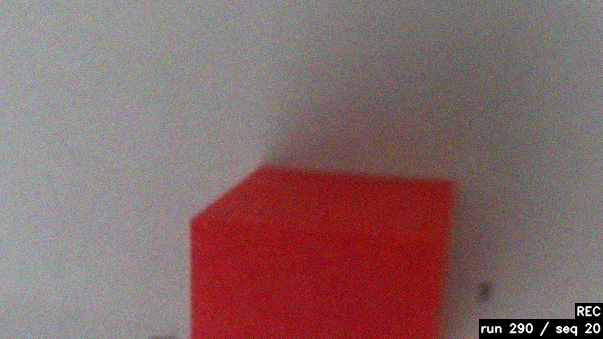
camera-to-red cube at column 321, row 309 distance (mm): 152
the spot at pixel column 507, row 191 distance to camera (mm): 188
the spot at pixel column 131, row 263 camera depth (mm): 212
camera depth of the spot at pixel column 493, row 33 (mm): 181
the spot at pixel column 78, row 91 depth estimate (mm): 204
